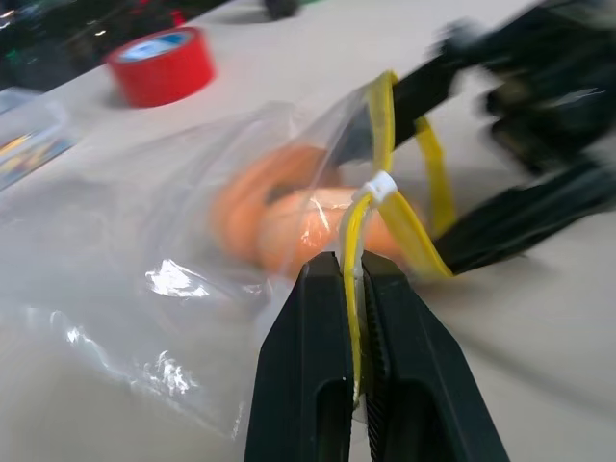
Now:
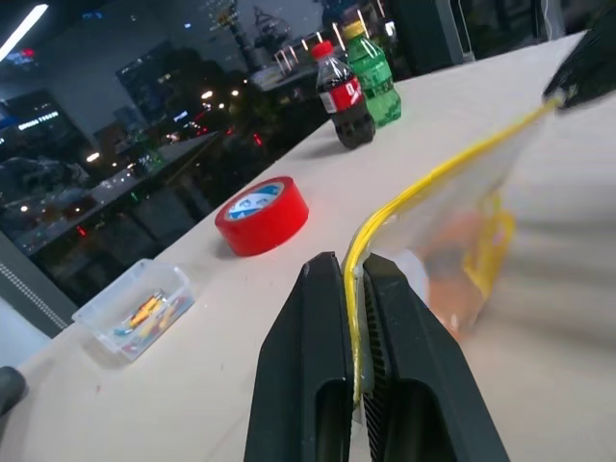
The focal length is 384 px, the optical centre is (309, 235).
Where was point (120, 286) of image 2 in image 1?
out of view
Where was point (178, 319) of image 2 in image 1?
[53, 159]
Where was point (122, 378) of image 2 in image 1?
out of view
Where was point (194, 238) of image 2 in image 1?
[81, 87]
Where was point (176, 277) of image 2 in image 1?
[50, 114]
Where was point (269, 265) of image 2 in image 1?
[165, 117]
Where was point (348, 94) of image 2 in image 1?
out of view
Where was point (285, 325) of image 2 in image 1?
on the gripper
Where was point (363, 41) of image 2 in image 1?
out of view
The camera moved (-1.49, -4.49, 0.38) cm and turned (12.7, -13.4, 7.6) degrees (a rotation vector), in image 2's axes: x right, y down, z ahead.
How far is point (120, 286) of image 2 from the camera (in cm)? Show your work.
In image 1: out of view, so can't triangulate
Estimated depth: about 46.2 cm
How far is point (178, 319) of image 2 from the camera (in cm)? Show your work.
In image 1: (53, 159)
Lens distortion: small
Without the rotation = (53, 159) rotated by (-12.7, 13.4, -7.6) degrees = (167, 274)
Parallax in y = 274 - 319 = -45 px
Pixels from centre = 274 - 235 = 39 px
Depth = (focal length * move down - pixels from centre * move ahead) / parallax = (384 * (-4.49) - 39 * 0.38) / (-45) = (-1724.16 - 14.82) / (-45) = -1738.98 / (-45) = 38.6 cm
